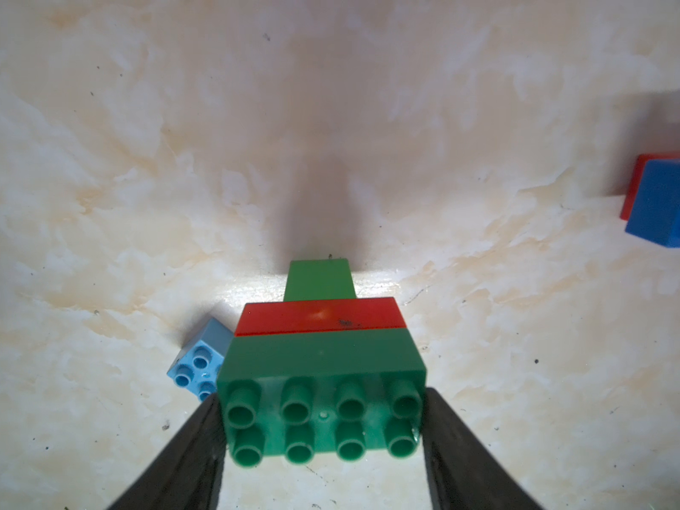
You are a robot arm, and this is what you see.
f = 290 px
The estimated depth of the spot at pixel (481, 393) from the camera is 20.1 centimetres.
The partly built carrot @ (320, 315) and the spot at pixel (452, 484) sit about 5.8 centimetres from each other.
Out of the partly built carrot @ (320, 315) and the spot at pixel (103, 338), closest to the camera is the partly built carrot @ (320, 315).
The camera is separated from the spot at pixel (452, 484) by 8.0 centimetres.
